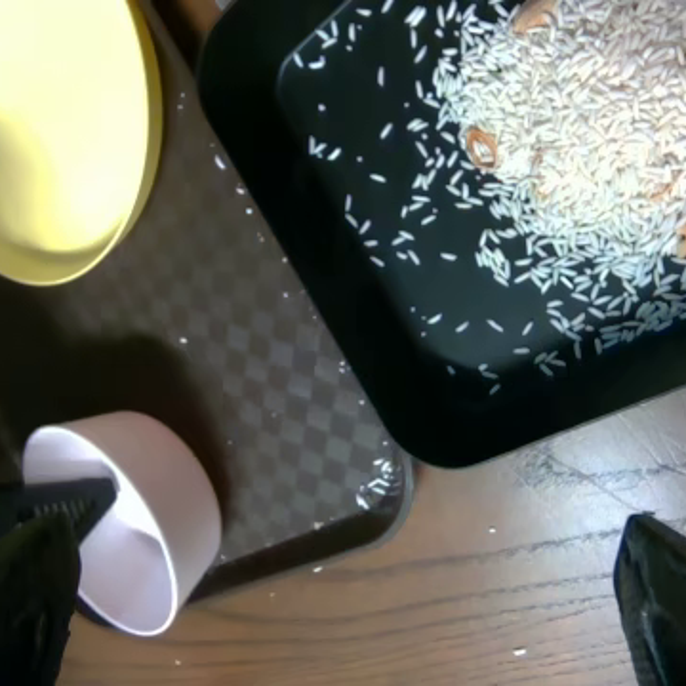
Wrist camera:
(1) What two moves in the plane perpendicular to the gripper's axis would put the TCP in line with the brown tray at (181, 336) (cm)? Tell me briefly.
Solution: Move the gripper 8.2 cm left and 6.0 cm down.
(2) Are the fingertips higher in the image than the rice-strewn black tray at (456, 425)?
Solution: No.
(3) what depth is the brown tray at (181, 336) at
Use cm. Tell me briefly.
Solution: I'd estimate 31.9 cm.
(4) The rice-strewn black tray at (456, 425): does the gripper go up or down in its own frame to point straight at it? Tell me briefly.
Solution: Go down.
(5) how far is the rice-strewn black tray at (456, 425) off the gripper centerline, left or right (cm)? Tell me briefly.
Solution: Should be 4.7 cm right.
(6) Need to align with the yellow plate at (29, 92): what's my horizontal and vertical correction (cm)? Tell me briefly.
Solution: Shift 16.3 cm left and 5.6 cm up.
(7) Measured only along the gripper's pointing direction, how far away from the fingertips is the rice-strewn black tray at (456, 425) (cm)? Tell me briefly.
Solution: 14.2 cm ahead.
